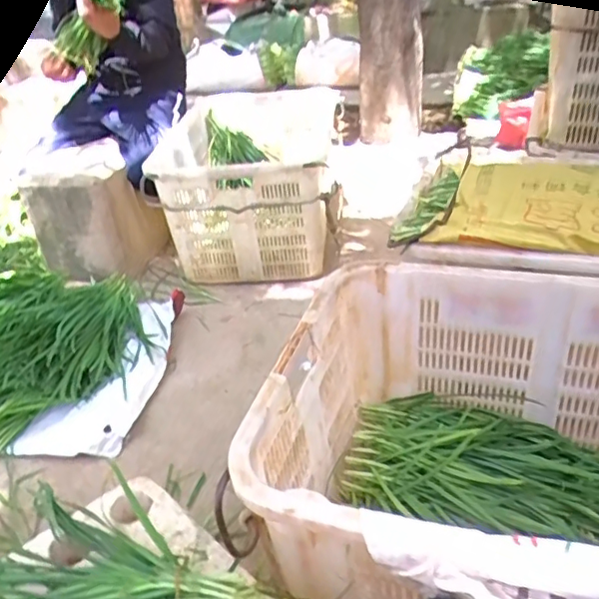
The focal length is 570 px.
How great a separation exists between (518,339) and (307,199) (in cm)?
63.7

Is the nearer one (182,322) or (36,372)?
(36,372)

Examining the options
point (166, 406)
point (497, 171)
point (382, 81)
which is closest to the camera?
point (497, 171)

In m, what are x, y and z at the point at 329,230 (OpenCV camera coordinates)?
(0.076, -0.173, 1.429)

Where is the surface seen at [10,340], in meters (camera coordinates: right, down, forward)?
(-0.615, 0.088, 1.216)

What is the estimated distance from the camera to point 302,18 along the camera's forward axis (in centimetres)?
266.9

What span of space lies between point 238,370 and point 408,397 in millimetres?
429

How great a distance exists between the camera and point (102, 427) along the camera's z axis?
1.098 metres

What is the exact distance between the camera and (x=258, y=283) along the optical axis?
5.070ft

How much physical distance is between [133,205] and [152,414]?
2.088 ft

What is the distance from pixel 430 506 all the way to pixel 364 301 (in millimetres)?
317

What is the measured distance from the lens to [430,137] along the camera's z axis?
8.364 feet

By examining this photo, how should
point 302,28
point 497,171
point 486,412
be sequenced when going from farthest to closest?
point 302,28
point 497,171
point 486,412

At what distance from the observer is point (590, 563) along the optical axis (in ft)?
1.543

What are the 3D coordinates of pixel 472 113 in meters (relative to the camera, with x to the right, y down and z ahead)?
(0.714, -0.768, 2.358)

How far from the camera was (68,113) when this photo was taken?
165.0 centimetres

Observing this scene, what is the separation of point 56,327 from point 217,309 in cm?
39.0

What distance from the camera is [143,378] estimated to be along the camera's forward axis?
4.005 ft

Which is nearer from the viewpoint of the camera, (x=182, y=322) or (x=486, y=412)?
(x=486, y=412)

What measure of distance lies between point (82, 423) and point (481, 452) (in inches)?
29.39

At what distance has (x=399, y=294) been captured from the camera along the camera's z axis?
0.904m

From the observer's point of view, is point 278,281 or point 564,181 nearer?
point 564,181

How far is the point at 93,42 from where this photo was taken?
56.04 inches
